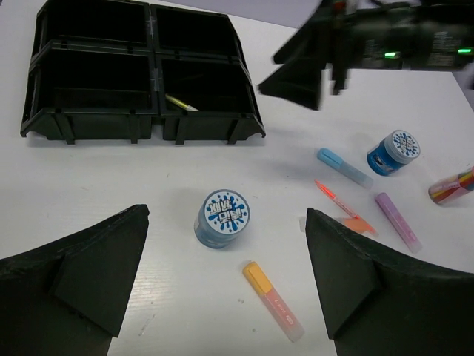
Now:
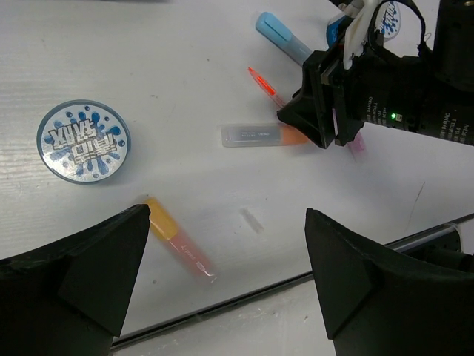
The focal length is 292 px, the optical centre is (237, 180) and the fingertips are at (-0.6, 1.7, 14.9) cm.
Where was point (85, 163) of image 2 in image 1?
[225, 223]
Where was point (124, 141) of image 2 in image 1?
[246, 212]
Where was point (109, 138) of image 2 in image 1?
[238, 210]
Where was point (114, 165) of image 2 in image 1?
[240, 226]
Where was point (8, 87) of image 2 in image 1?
[178, 189]
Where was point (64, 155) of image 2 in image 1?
[215, 217]
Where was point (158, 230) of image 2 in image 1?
[258, 285]
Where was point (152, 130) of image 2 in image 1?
[254, 217]
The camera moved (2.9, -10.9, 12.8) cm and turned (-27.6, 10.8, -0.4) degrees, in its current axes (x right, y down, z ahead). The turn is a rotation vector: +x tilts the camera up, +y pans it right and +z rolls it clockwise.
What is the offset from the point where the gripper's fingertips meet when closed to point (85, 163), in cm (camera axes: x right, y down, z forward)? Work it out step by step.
Same point in image 1: (225, 223)
Lens distortion: small
Corrected for the turn = (225, 223) rotated by (27.6, -10.8, 0.4) degrees = (166, 77)
Parallax in y = 77 - 163 = -86 px
Pixels from centre = 77 - 180 = -103 px
Depth = (focal length · move down - pixels from centre · move ahead) / parallax = (292 · (-10.9) - (-103) · 12.8) / (-86) = (-3182.8 - (-1318.4)) / (-86) = -1864.4 / (-86) = 21.7 cm
Right of the camera = (x - centre x) · depth / focal length = (85 - 237) · 21.7 / 292 = -11.3 cm
Down from the camera = (y - centre y) · depth / focal length = (163 - 180) · 21.7 / 292 = -1.3 cm
Offset = (right, down, depth) - fingertips = (-11.3, -1.3, 21.7) - (-0.6, 1.7, 14.9) = (-10.7, -3.0, 6.8) cm
Would closing now pinch that exact spot? no
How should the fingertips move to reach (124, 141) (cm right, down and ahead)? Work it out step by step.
Same point in image 1: (246, 212)
Lens distortion: small
Corrected for the turn = (246, 212) rotated by (27.6, -10.8, 0.4) degrees = (188, 65)
Parallax in y = 65 - 141 = -76 px
Pixels from centre = 65 - 180 = -115 px
Depth = (focal length · move down - pixels from centre · move ahead) / parallax = (292 · (-10.9) - (-115) · 12.8) / (-76) = (-3182.8 - (-1472)) / (-76) = -1710.8 / (-76) = 22.5 cm
Right of the camera = (x - centre x) · depth / focal length = (124 - 237) · 22.5 / 292 = -8.7 cm
Down from the camera = (y - centre y) · depth / focal length = (141 - 180) · 22.5 / 292 = -3.0 cm
Offset = (right, down, depth) - fingertips = (-8.7, -3.0, 22.5) - (-0.6, 1.7, 14.9) = (-8.1, -4.7, 7.6) cm
Would closing now pinch that exact spot? no
